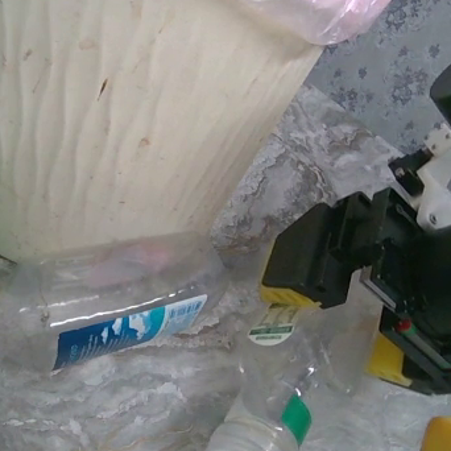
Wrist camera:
[request] Where would the blue-capped bottle @ 73,307 land, bottom or top, once the image is given a quarter-turn clockwise?
[reply] top
[request] If you faced the camera, which of your ears, left or right, would be farther from the blue-capped bottle @ 73,307?
[reply] left
